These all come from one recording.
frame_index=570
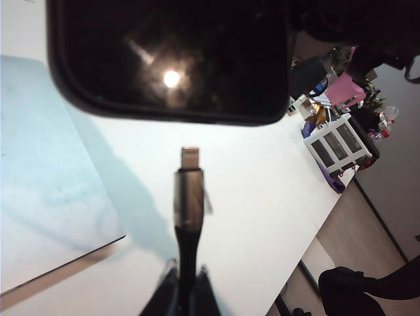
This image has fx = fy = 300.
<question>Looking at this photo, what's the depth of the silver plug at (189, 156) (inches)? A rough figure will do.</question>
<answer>4 in.</answer>
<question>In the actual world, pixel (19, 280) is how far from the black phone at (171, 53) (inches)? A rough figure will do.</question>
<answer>Roughly 9 in.</answer>
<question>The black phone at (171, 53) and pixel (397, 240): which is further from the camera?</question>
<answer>Probably pixel (397, 240).</answer>
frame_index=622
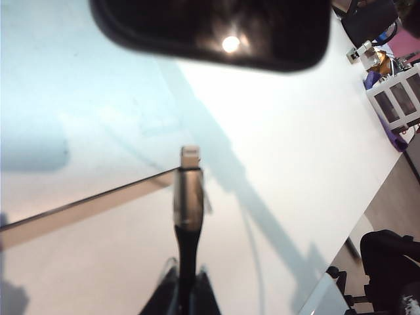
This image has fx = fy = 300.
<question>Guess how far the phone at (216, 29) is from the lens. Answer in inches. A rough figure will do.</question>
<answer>Its depth is about 3 in.</answer>
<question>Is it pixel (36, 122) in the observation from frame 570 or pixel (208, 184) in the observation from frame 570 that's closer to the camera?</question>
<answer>Pixel (36, 122) in the observation from frame 570, by the look of it.</answer>
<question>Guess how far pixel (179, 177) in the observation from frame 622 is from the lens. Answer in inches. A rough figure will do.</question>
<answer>About 4 in.</answer>
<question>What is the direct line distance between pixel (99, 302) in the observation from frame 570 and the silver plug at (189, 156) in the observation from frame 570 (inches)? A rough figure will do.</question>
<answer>10 in</answer>
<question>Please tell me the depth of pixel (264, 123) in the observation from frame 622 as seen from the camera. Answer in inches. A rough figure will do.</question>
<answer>Estimated at 18 in.</answer>
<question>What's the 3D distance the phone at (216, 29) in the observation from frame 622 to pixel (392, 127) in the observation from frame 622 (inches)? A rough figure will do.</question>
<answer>Around 41 in, point to point.</answer>
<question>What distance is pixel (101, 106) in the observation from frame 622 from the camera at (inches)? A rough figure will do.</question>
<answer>It's about 9 in away.</answer>
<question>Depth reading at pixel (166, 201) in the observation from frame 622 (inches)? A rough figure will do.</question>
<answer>About 10 in.</answer>
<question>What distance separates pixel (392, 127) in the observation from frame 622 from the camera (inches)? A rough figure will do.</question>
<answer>38 in.</answer>
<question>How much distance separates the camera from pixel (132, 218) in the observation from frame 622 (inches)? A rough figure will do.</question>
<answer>9 in or so.</answer>
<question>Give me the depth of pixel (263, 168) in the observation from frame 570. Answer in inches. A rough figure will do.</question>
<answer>28 in from the camera.</answer>
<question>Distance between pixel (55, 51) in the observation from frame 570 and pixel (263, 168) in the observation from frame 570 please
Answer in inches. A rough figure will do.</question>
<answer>Estimated: 26 in.</answer>
